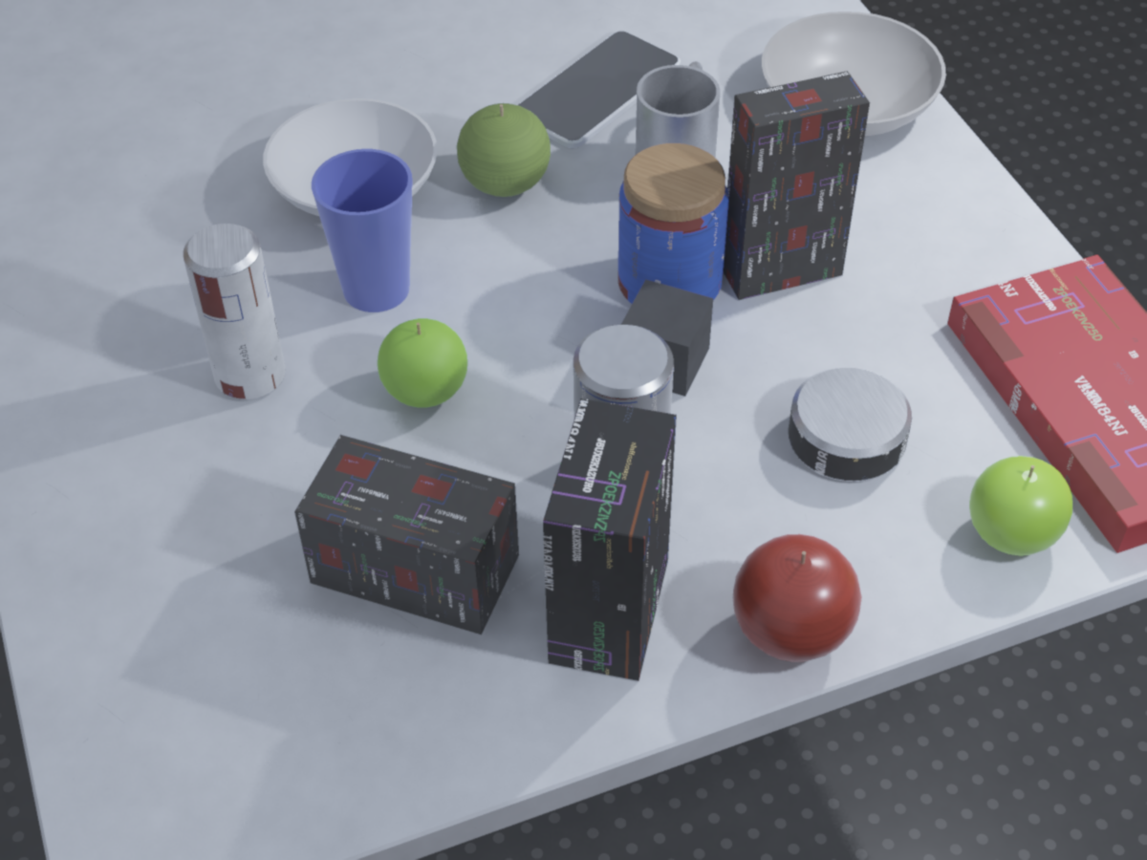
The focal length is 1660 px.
distance camera the box near (409,533)
[inches]
Answer: Looks like 41 in.
Would you say the block near (676,327) lies more than 30 in from where the camera is?
Answer: Yes.
Is pixel (479,0) located more distant from the camera compared to pixel (828,167)?
Answer: Yes.
How far does the block near (676,327) sit from the box near (409,533)? [inches]
Answer: Roughly 11 in.
Estimate the real-world distance between the can near (849,424) and pixel (828,167). [inches]
Answer: I'd say 8 in.
Pixel (1087,499) and pixel (789,708): distance? [inches]
Answer: It's about 11 in.
Judging from the image, how far is pixel (479,0) from pixel (25,706)? [inches]
Answer: My estimate is 32 in.
Can you tell if pixel (438,589) is more than 22 in away from the camera?
Answer: Yes.
